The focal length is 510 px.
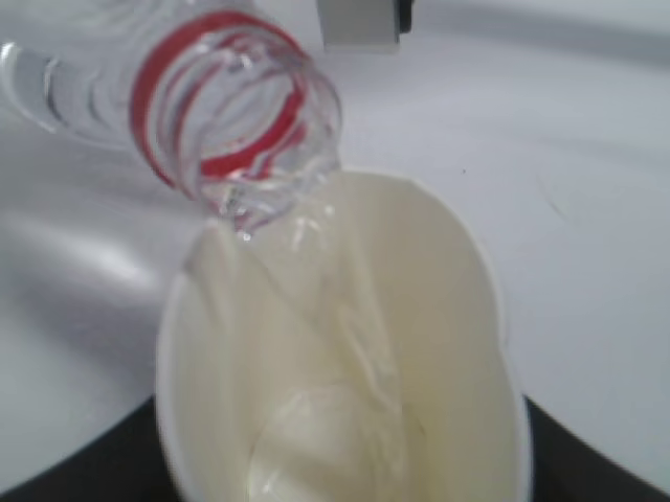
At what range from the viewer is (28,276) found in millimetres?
206

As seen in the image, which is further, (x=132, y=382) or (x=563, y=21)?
(x=563, y=21)

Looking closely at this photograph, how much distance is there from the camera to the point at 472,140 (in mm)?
245

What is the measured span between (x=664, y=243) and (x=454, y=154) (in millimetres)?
92

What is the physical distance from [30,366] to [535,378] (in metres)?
0.17

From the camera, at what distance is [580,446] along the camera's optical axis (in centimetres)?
8.0

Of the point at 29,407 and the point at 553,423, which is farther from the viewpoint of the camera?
the point at 29,407

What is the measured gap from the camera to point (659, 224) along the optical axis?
0.21 meters

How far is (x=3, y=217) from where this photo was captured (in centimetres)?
22.6

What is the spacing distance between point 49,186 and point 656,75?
1.034ft

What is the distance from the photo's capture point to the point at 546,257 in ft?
0.67

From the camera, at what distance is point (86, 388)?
175mm

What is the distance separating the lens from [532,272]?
0.652 feet

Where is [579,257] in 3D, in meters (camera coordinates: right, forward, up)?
(0.096, 0.203, -0.009)

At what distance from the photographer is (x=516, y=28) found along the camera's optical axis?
30.4 centimetres

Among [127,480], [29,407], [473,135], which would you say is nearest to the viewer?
[127,480]

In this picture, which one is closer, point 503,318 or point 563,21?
point 503,318

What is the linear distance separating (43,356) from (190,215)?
0.08 m

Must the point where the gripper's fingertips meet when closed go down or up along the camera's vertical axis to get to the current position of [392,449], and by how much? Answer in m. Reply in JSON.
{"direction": "down", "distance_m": 0.030}

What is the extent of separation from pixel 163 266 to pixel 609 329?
0.17 m

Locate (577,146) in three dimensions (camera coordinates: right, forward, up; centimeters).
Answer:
(11.3, 24.2, 4.1)

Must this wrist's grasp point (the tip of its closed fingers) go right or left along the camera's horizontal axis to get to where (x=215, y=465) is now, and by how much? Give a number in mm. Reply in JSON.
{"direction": "left", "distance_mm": 27}

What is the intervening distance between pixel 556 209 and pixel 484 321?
0.224 feet

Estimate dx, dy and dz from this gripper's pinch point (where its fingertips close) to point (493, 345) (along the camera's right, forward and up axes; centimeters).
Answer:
(5.1, 5.4, -0.6)

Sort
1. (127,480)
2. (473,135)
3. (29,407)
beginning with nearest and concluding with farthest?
(127,480) → (29,407) → (473,135)

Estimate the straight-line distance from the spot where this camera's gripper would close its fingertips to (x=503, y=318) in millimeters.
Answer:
83

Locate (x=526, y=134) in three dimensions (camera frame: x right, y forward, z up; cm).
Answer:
(9.1, 24.7, 4.8)
